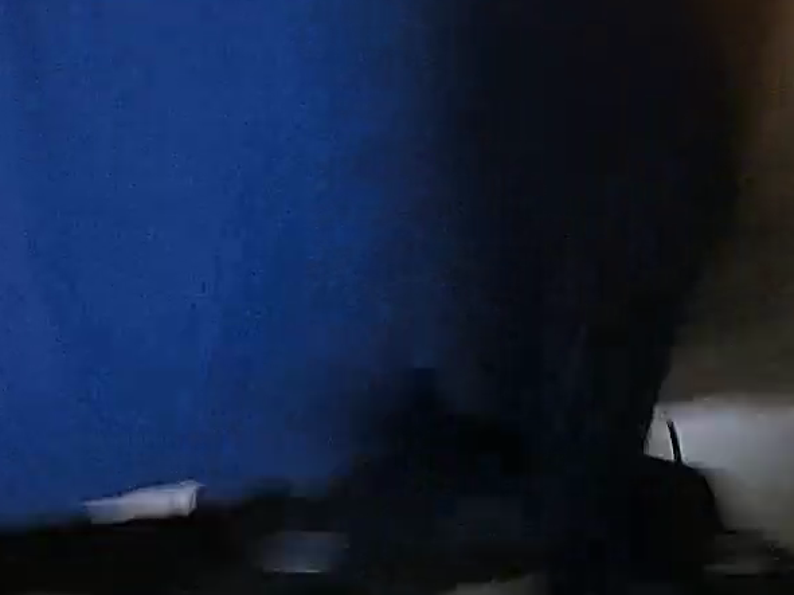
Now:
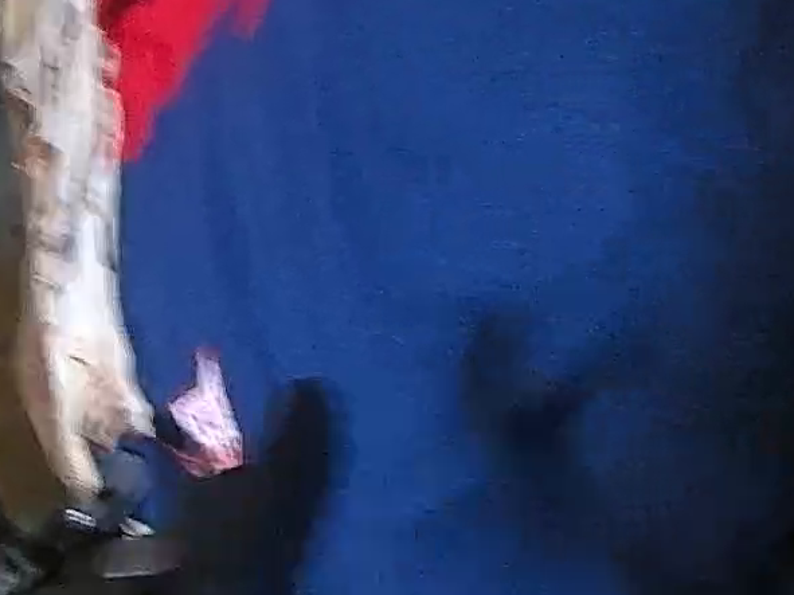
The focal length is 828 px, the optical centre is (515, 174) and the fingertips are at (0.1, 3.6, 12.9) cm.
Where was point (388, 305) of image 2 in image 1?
[43, 125]
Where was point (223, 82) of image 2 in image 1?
out of view
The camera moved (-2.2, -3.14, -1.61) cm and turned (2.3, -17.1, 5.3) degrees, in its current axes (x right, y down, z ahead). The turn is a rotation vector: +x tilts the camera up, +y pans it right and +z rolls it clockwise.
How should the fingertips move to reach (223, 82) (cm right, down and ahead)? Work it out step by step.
In image 1: out of view, so can't triangulate
Depth ≈ 27.7 cm
Right of the camera ≈ -10.3 cm
Down from the camera ≈ -3.3 cm
Offset = (right, down, depth) - fingertips = (-10.3, -3.3, 27.7) - (0.1, 3.6, 12.9) = (-10.4, -6.9, 14.8) cm
Between the fingers? no
